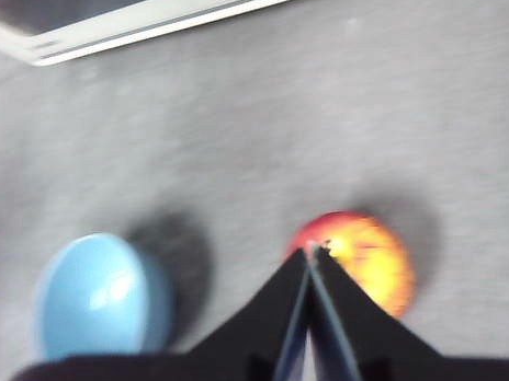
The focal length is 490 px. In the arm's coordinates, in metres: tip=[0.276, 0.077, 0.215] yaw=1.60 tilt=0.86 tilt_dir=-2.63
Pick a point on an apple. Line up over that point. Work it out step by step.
Apple: pixel (361, 257)
Where the gripper would land: (467, 312)
Offset right in the image ≈ -0.042 m
Offset up in the image ≈ 0.026 m
Image right, in the arm's axes = (cos(yaw), sin(yaw)) = (cos(1.60), sin(1.60)) = (-0.029, 1.000)
Image up, in the arm's axes = (-sin(yaw), cos(yaw)) = (-1.000, -0.029)
Move = offset right × image right + offset up × image up = -0.042 × (-0.029, 1.000) + 0.026 × (-1.000, -0.029) = (-0.025, -0.043) m
Target = tip + move = (0.276, 0.077) + (-0.025, -0.043) = (0.251, 0.034) m
Length of the move = √((-0.025)² + (-0.043)²) = 0.050 m
Lined up to begin with (within 0.02 m)? 0.050 ≥ 0.02, so no
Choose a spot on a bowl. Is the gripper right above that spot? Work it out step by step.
Bowl: pixel (101, 298)
Where the gripper would land: (467, 312)
Offset right in the image ≈ -0.308 m
Offset up in the image ≈ 0.020 m
Image right, in the arm's axes = (cos(yaw), sin(yaw)) = (cos(1.60), sin(1.60)) = (-0.029, 1.000)
Image up, in the arm's axes = (-sin(yaw), cos(yaw)) = (-1.000, -0.029)
Move = offset right × image right + offset up × image up = -0.308 × (-0.029, 1.000) + 0.020 × (-1.000, -0.029) = (-0.011, -0.309) m
Target = tip + move = (0.276, 0.077) + (-0.011, -0.309) = (0.265, -0.232) m
Length of the move = √((-0.011)² + (-0.309)²) = 0.309 m
Lined up (within 0.02 m)? 0.309 ≥ 0.02, so no
